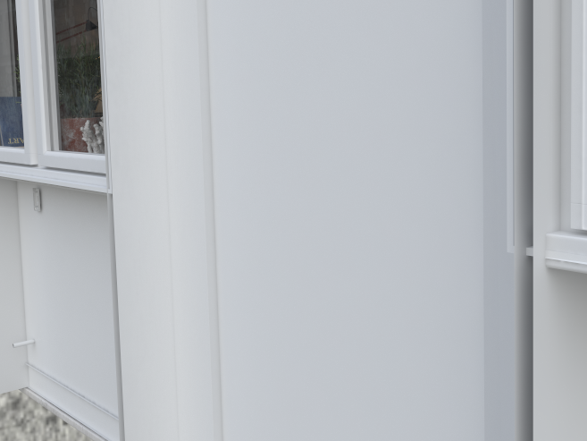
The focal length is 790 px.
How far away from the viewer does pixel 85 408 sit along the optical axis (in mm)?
2559

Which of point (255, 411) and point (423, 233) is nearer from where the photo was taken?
point (423, 233)

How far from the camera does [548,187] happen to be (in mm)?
996

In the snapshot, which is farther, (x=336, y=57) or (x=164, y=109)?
(x=164, y=109)

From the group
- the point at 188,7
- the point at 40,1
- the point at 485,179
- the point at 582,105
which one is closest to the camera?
the point at 582,105

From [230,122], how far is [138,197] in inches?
12.4

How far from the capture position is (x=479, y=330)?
51.0 inches

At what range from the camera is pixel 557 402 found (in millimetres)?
1053

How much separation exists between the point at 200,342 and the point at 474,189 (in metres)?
0.90

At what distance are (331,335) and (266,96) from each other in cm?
51

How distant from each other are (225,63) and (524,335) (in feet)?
3.24

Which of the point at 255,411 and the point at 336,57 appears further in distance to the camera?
the point at 255,411

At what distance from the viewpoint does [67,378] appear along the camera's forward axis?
2.65m

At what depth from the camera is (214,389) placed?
192cm

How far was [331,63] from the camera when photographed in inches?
58.6

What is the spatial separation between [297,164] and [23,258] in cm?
157

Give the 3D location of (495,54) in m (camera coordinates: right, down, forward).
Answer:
(0.30, -0.25, 1.16)

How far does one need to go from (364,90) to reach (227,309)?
68 centimetres

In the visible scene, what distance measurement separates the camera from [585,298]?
108cm

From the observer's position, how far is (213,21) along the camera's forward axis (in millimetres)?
1774

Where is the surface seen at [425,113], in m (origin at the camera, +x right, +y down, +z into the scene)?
(0.22, -0.18, 1.32)

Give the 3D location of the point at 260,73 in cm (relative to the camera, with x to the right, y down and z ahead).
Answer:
(-7, -31, 166)

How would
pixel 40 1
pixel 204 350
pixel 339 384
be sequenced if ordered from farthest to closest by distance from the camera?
1. pixel 40 1
2. pixel 204 350
3. pixel 339 384
